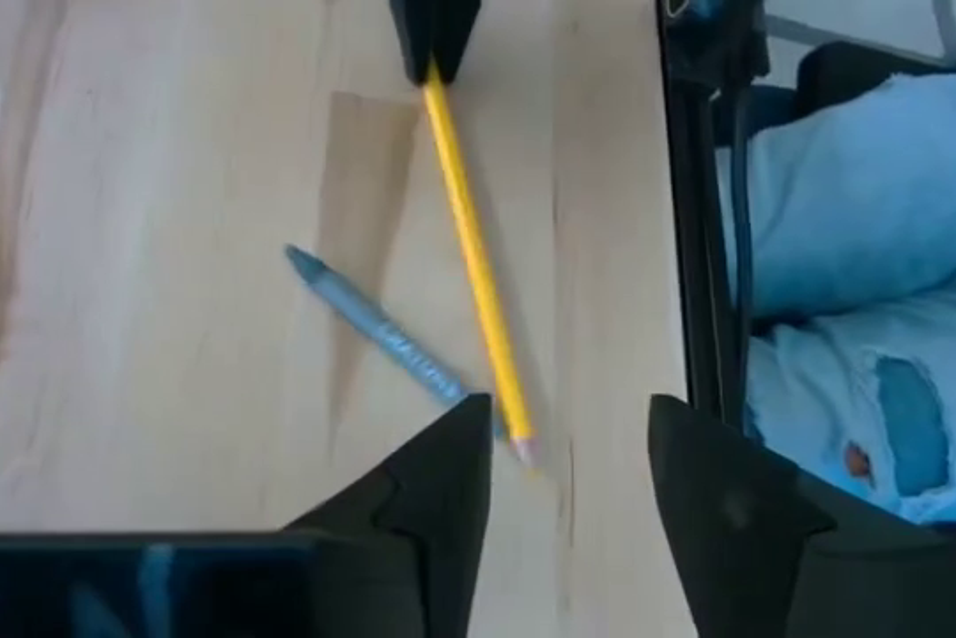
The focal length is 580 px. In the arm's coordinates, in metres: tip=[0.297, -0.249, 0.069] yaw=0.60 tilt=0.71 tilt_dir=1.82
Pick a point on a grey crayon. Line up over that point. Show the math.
Grey crayon: at (374, 323)
Spot straight below the gripper: (487, 459)
Offset right in the image ≈ -0.040 m
Offset up in the image ≈ 0.043 m
Image right, in the arm's axes = (cos(yaw), sin(yaw)) = (cos(0.60), sin(0.60)) = (0.825, 0.565)
Image up, in the arm's axes = (-sin(yaw), cos(yaw)) = (-0.565, 0.825)
Move = offset right × image right + offset up × image up = -0.040 × (0.825, 0.565) + 0.043 × (-0.565, 0.825) = (-0.057, 0.013) m
Target = tip + move = (0.297, -0.249) + (-0.057, 0.013) = (0.240, -0.236) m
Length of the move = √((-0.057)² + 0.013²) = 0.058 m
Already lined up (within 0.02 m)? 0.058 ≥ 0.02, so no
